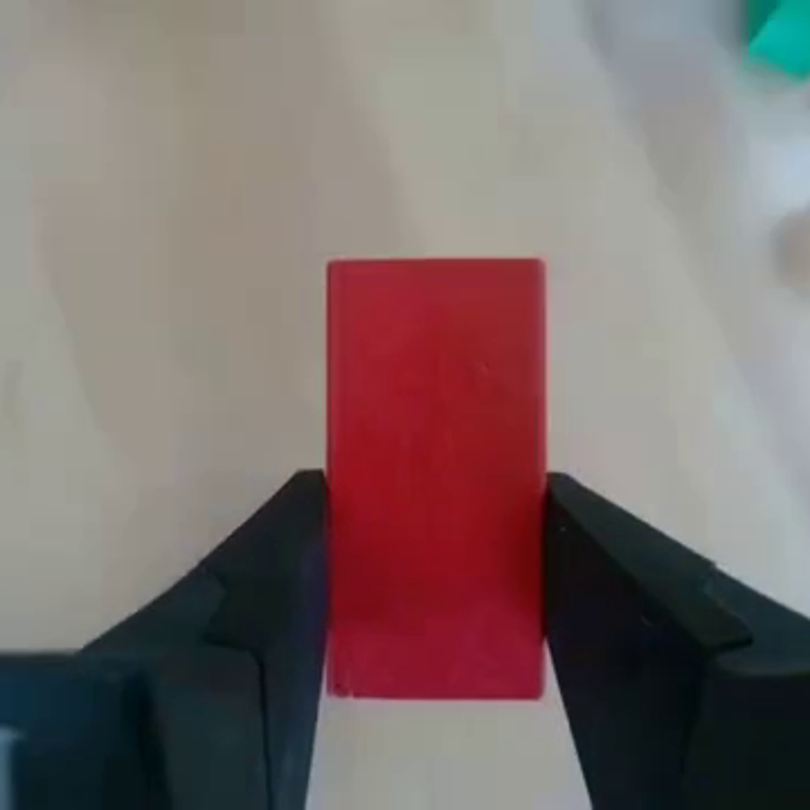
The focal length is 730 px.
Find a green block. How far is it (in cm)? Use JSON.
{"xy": [790, 46], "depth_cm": 27.8}
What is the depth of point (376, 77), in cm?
21.1
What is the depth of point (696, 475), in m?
0.21
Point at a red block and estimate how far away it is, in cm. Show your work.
Position in the image: (435, 318)
Opposite edges: (437, 259), (437, 696)
Apparent span = 696 − 259 = 437 px
Actual span ≈ 5.9 cm
Distance from the camera = focal length × actual span ÷ apparent span = 730 × 5.9 ÷ 437 = 9.9 cm
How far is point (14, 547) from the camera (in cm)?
14.2
